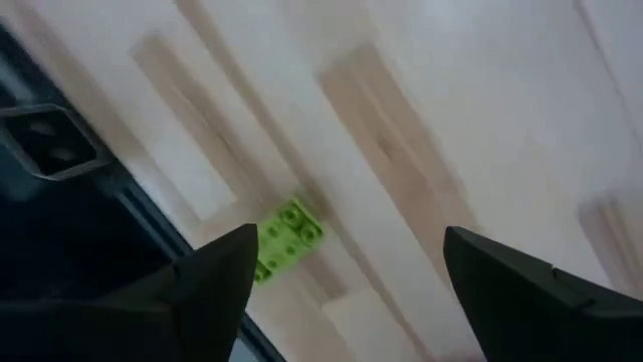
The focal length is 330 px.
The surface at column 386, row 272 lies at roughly 22.9 centimeters from the camera.
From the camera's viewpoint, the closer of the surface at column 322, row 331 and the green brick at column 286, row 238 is the green brick at column 286, row 238.
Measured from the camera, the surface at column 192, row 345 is 6.5 centimeters away.
